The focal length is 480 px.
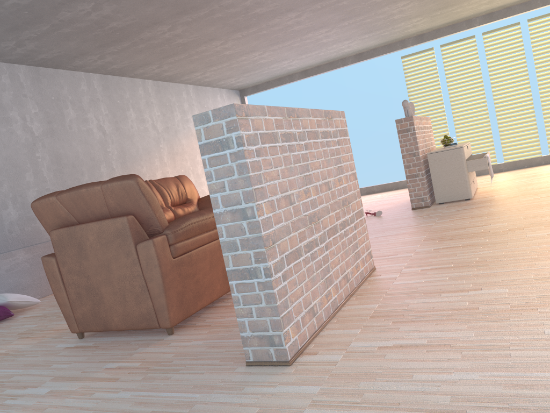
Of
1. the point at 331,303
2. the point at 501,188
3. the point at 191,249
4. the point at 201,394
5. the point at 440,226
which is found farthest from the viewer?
the point at 501,188

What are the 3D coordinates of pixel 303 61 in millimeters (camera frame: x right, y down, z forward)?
(483, -2442, 8005)

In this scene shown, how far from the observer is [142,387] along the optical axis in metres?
1.99

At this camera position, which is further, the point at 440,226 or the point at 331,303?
the point at 440,226

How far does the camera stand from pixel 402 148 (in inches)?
215

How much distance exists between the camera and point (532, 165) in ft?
24.5

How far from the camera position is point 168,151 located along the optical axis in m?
7.23

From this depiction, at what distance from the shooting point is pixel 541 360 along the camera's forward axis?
153 cm

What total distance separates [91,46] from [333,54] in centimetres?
421

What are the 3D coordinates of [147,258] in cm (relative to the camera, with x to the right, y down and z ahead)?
(-68, 28, 254)

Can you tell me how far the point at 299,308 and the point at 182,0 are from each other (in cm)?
341

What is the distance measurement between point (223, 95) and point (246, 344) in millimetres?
7459

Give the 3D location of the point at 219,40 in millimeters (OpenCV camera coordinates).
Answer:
(-683, -2035, 5849)

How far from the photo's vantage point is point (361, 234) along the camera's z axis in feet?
9.84

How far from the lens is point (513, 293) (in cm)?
218

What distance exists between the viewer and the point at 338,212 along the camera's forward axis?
8.83ft

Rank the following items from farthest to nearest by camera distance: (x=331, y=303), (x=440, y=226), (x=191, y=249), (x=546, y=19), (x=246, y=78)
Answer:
(x=246, y=78), (x=546, y=19), (x=440, y=226), (x=191, y=249), (x=331, y=303)

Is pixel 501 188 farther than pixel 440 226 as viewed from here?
Yes

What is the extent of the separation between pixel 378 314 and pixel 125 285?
1.38 m

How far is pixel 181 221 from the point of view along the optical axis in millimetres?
2729

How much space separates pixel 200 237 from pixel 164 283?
1.32 feet

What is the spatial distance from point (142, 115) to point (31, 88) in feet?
5.72

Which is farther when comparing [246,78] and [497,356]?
[246,78]
